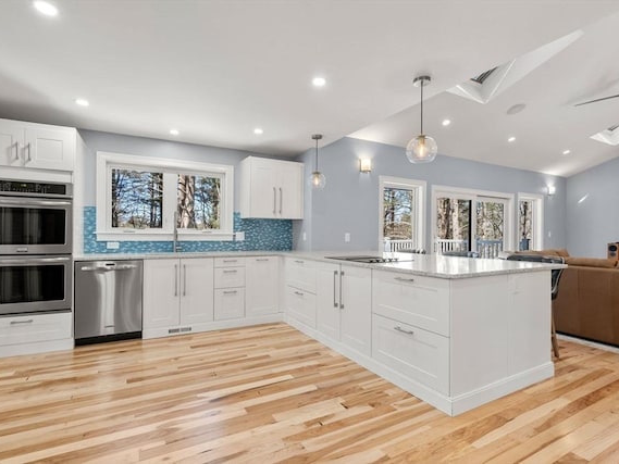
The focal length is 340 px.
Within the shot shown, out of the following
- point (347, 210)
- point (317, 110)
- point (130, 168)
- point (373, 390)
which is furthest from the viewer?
point (347, 210)

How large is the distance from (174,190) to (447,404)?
384cm

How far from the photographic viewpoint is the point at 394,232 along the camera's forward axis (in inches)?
221

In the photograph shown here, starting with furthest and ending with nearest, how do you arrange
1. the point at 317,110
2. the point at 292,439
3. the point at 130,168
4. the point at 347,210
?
the point at 347,210 → the point at 130,168 → the point at 317,110 → the point at 292,439

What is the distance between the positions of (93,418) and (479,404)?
2.42 m

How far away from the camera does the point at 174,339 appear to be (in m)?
3.60

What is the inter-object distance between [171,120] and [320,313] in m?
2.58

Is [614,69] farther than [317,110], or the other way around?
[614,69]

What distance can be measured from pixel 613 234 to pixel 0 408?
10.2m

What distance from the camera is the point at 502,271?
2282 mm

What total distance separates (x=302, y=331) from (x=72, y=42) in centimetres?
324

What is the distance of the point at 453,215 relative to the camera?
628cm

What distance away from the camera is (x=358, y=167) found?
508 cm

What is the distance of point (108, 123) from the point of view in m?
3.68

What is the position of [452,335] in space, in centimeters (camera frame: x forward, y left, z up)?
(210, -88, -64)

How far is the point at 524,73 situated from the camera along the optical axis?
12.9ft

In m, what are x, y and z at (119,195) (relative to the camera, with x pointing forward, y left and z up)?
(4.12, 2.33, 0.45)

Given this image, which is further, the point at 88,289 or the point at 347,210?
the point at 347,210

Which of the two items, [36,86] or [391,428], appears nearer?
[391,428]

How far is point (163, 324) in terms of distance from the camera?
3.69 meters

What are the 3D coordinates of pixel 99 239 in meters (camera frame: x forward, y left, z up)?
(3.94, 2.46, -0.09)

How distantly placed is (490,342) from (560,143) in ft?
18.7

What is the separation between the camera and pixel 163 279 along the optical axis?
3687 mm
